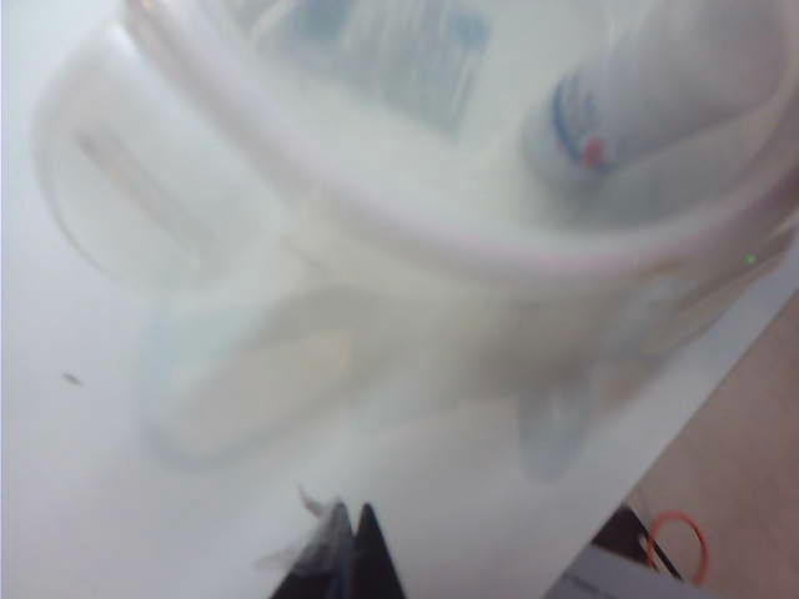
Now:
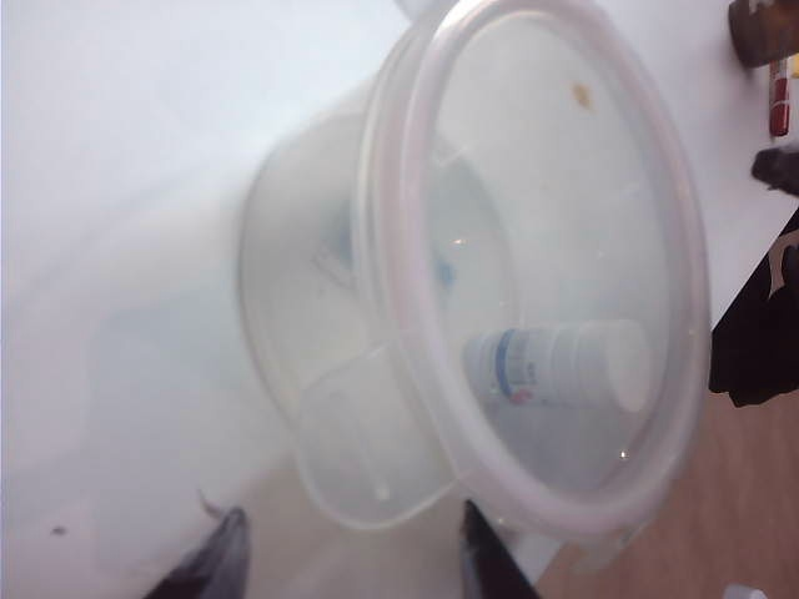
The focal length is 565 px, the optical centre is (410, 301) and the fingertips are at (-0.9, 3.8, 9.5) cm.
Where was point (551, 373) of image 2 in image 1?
[613, 93]
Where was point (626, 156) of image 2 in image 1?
out of view
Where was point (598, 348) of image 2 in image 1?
[661, 25]
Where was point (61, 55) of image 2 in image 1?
out of view
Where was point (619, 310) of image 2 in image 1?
out of view
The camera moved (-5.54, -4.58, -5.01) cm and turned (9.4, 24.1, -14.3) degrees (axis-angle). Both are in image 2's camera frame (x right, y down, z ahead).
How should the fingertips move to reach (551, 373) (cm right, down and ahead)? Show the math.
In image 1: (613, 93)
Lens distortion: small
With the camera's turn undone = (613, 93) rotated by (-9.4, -24.1, 14.3) degrees = (395, 226)
Parallax in x = 395 - 551 = -156 px
Pixels from centre = 395 - 410 = -15 px
Depth = (focal length * move right - pixels from centre * move ahead) / parallax = (565 * (-5.54) - (-15) * (-5.01)) / (-156) = (-3130.1 - 75.15) / (-156) = -3205.25 / (-156) = 20.5 cm
Right of the camera = (x - centre x) * depth / focal length = (551 - 410) * 20.5 / 565 = 5.1 cm
Down from the camera = (y - centre y) * depth / focal length = (373 - 301) * 20.5 / 565 = 2.6 cm
From the fingertips = (right, down, depth) - fingertips = (5.1, 2.6, 20.5) - (-0.9, 3.8, 9.5) = (6.0, -1.2, 11.0) cm
Between the fingers? no
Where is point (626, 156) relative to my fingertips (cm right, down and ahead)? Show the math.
In image 1: out of view, so can't triangulate
Estimated depth ~ 20.8 cm
Right of the camera = (x - centre x) * depth / focal length = (626 - 410) * 20.8 / 565 = 8.0 cm
Down from the camera = (y - centre y) * depth / focal length = (156 - 301) * 20.8 / 565 = -5.3 cm
From the fingertips = (right, down, depth) - fingertips = (8.0, -5.3, 20.8) - (-0.9, 3.8, 9.5) = (8.9, -9.1, 11.3) cm
Between the fingers? no
